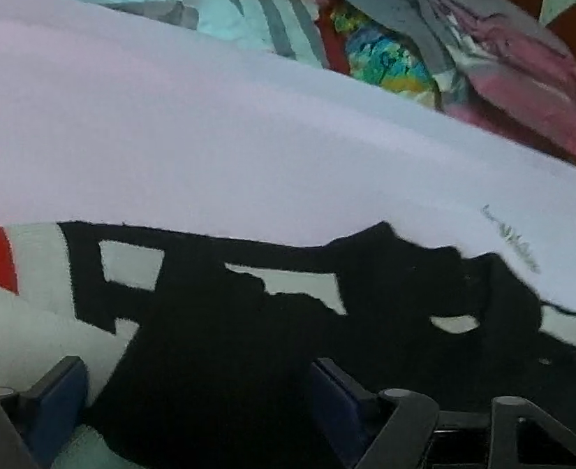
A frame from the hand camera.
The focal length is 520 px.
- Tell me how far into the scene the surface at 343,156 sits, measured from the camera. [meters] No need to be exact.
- 0.32 m
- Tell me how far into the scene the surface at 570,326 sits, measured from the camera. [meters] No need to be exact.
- 0.31 m
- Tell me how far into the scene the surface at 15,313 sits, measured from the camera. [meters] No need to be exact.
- 0.15 m
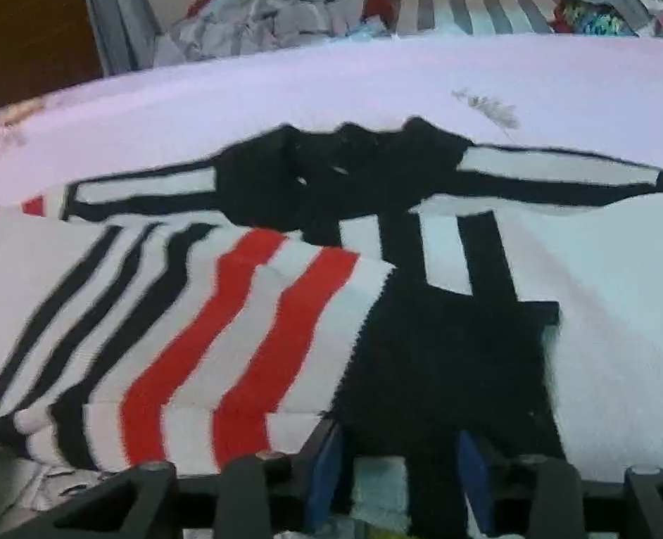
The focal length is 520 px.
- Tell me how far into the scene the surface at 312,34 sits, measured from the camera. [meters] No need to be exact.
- 1.20 m
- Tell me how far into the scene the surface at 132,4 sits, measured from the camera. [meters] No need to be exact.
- 1.64 m
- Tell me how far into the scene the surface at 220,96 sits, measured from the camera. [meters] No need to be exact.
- 0.42 m
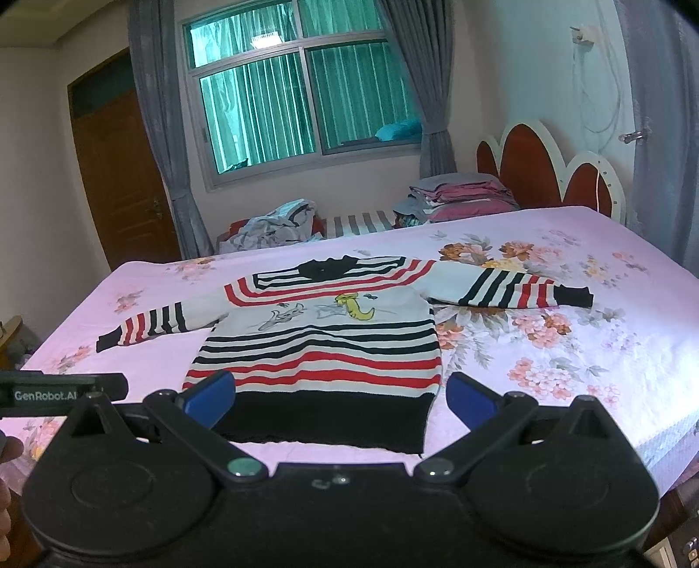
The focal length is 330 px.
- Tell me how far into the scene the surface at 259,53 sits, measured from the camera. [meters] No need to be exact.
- 1.76 m
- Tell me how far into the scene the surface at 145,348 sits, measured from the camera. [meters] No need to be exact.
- 0.60 m
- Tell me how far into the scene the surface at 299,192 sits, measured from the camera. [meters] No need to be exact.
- 2.22 m
